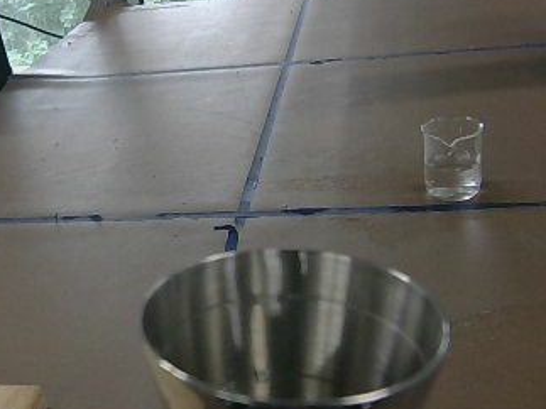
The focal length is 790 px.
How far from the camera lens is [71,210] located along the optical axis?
28.73 inches

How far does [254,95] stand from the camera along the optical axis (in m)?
0.946

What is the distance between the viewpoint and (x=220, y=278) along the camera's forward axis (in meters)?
0.222

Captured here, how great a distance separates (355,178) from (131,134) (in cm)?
28.7

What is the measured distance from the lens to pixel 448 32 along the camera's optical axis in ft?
3.521

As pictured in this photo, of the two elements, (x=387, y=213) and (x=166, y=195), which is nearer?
(x=387, y=213)

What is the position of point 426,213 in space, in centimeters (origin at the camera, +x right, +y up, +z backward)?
(12.6, -0.7, -65.9)

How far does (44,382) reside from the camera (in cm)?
51.5

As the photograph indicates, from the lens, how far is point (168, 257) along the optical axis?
2.088ft

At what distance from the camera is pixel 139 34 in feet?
4.101

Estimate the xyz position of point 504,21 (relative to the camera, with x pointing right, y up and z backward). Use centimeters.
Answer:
(31.7, 25.2, -109.1)

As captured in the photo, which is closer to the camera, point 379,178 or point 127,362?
point 127,362

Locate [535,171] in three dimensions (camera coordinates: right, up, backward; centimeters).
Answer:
(22.9, 2.9, -70.4)

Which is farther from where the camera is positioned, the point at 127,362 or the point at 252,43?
the point at 252,43

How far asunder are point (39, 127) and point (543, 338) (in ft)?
2.097

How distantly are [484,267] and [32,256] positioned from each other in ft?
1.198

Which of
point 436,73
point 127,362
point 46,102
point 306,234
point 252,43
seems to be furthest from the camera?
point 252,43

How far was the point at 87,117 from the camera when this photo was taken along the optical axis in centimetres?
94.4

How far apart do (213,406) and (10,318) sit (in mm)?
444

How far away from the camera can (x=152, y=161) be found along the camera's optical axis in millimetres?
807

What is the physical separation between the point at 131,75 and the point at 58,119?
0.533ft

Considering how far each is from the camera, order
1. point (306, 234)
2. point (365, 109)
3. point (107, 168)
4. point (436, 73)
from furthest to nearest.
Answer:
point (436, 73)
point (365, 109)
point (107, 168)
point (306, 234)

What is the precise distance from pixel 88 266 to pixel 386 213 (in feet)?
0.821
